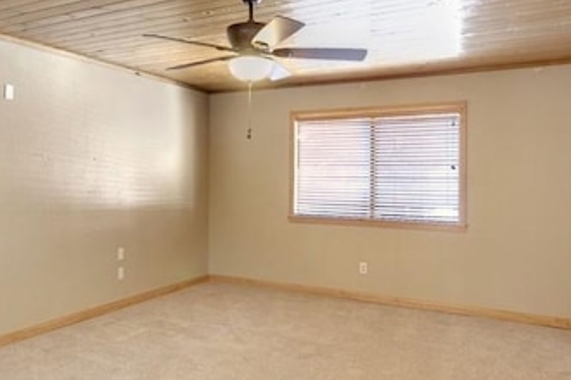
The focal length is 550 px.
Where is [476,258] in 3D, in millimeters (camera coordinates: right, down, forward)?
(1745, 628, 5410)

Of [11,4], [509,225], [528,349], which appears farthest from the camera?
[509,225]

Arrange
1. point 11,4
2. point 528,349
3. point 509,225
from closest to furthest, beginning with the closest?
point 11,4 → point 528,349 → point 509,225

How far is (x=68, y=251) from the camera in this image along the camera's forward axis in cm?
460

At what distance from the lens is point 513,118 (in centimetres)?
526

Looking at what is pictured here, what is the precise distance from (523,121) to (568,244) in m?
1.13

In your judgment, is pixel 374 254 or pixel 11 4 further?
pixel 374 254

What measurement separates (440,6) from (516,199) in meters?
2.45

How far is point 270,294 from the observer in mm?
5996

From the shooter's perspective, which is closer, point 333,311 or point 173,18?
point 173,18

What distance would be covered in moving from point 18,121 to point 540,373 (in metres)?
4.14

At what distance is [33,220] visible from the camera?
4.24m

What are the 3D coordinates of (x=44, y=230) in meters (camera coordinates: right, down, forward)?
(-2.00, 0.34, 4.34)

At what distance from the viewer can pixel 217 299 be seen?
567cm

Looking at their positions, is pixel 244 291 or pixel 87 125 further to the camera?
pixel 244 291

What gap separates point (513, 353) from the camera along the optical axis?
170 inches

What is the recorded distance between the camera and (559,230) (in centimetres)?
514

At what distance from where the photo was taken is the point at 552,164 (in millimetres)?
5150

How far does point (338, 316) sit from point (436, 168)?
5.73 ft

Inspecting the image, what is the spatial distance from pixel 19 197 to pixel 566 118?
15.2 ft

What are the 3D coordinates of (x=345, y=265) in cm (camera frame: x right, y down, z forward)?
(60, 79, 596)

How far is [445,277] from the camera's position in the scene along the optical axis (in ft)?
18.1

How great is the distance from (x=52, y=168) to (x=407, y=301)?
3603 mm
